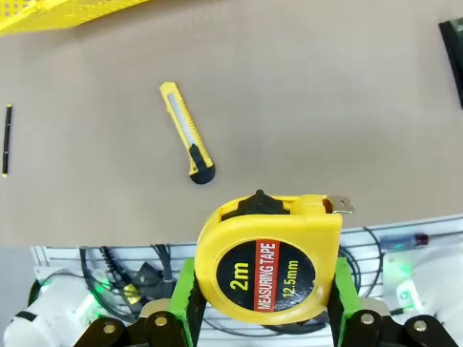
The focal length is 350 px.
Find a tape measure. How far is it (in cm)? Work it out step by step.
Location: (266, 252)
Edges: (196, 251), (335, 263)
Size in pixels = sqrt((335 - 196)**2 + (263 - 251)**2) = 140 px
True size ~ 4.9 cm
Distance from the camera = focal length * true size / size in pixels = 350 * 4.9 / 140 = 12.3 cm
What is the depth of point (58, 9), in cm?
29.2
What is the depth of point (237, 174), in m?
0.46
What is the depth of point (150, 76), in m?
0.45
